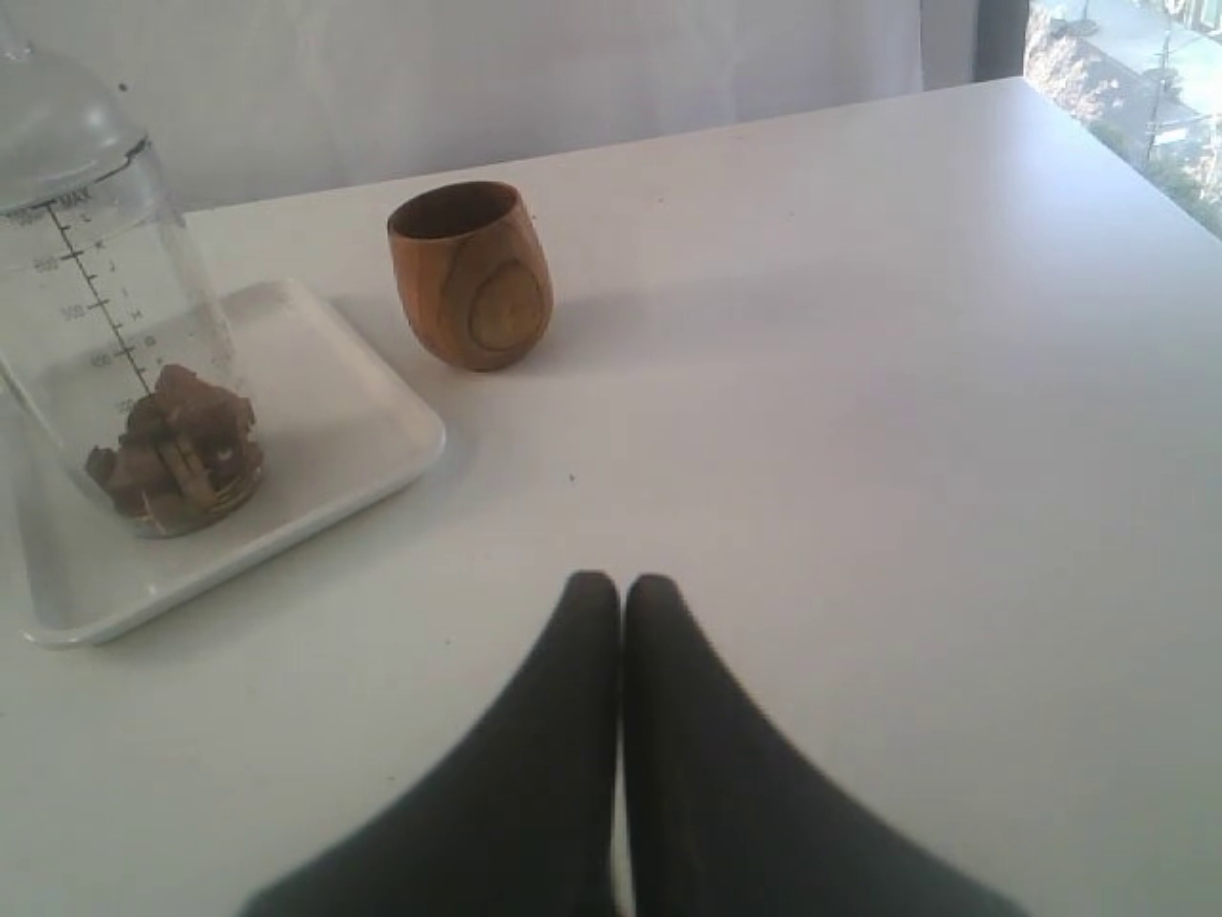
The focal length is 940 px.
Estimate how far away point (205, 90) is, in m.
0.772
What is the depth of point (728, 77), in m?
0.792
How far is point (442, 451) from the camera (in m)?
0.444
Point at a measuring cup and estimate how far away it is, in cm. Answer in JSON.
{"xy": [115, 323], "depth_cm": 36.7}
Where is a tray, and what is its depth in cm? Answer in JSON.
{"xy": [323, 440], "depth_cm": 46.9}
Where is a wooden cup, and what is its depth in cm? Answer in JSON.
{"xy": [472, 272], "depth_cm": 47.0}
